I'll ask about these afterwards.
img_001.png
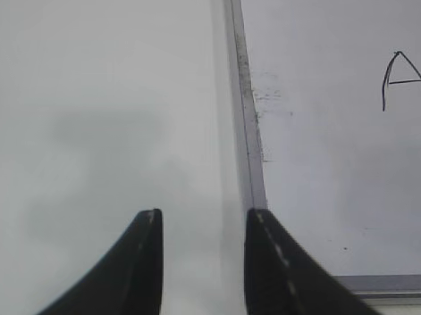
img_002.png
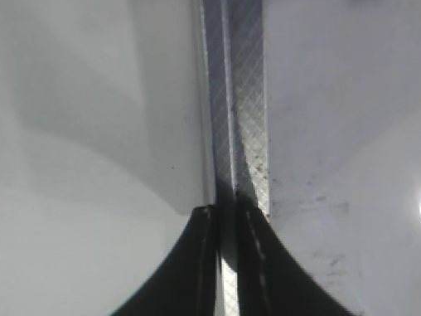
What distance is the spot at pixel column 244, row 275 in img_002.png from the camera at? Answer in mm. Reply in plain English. Its depth is about 96 millimetres.
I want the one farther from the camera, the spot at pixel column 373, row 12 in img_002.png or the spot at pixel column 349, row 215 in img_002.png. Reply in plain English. Farther: the spot at pixel column 349, row 215 in img_002.png
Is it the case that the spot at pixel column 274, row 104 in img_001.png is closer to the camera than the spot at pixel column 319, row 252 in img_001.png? nope
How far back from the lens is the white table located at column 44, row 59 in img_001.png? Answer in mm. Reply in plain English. I'd estimate 432 millimetres.
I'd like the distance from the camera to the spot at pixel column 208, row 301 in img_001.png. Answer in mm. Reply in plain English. About 305 millimetres.
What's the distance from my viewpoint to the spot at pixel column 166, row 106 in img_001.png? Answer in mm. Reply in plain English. Estimated at 401 millimetres.
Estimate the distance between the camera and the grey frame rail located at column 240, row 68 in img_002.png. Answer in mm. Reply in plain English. It's about 104 millimetres away.
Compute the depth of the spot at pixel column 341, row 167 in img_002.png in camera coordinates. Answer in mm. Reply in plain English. Approximately 121 millimetres.
